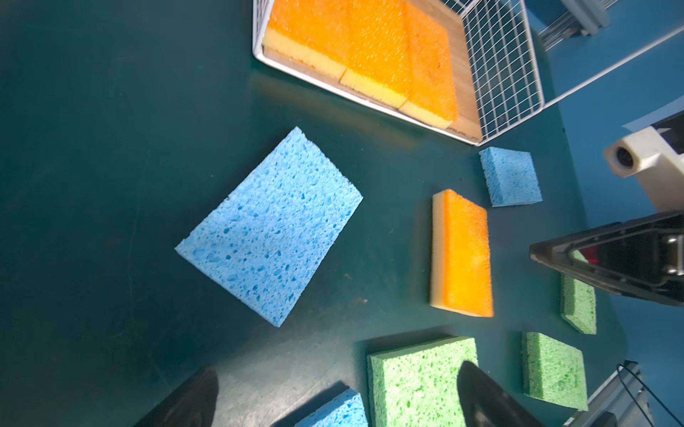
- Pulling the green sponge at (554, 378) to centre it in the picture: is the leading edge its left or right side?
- Left
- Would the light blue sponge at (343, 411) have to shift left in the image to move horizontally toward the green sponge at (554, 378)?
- No
